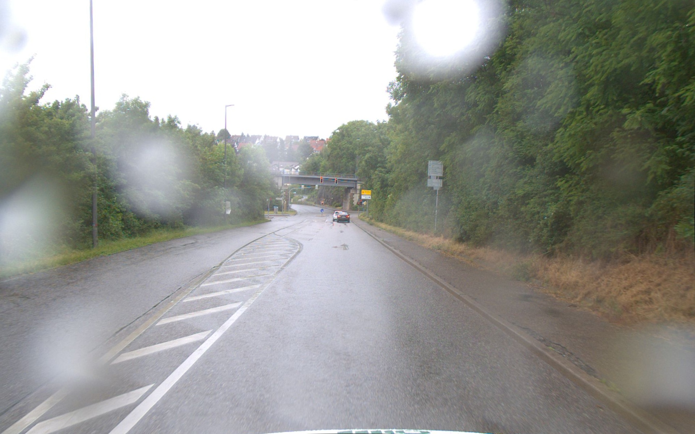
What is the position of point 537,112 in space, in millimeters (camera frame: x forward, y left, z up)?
(13737, -4332, 2261)

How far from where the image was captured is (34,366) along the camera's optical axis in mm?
5730

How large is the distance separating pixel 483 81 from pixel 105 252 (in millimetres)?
14162

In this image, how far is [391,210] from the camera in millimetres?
60306

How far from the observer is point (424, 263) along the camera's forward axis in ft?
55.2

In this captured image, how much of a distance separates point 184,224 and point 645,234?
3297cm

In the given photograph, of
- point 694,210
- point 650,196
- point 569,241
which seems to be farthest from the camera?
point 569,241

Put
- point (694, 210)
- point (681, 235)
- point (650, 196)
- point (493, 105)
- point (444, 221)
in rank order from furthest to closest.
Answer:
point (444, 221)
point (493, 105)
point (650, 196)
point (694, 210)
point (681, 235)

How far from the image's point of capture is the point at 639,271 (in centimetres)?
1004

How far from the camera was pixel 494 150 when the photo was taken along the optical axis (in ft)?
59.5

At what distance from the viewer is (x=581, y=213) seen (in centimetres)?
1253

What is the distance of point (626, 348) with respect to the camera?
264 inches

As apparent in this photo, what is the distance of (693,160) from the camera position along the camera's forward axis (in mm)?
10568

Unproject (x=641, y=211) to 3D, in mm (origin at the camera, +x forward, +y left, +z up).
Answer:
(10421, -5145, 35)

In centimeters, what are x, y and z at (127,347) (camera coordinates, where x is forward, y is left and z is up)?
(666, 257, -146)

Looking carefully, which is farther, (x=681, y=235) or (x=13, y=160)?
(x=13, y=160)

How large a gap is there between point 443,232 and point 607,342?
2377cm

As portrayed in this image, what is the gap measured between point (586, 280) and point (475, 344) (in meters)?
5.21

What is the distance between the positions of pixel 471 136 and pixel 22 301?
60.5ft

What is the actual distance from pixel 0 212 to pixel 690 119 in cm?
1689

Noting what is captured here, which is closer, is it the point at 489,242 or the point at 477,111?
the point at 489,242

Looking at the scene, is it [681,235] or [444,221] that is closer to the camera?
[681,235]

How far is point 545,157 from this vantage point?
45.8 ft
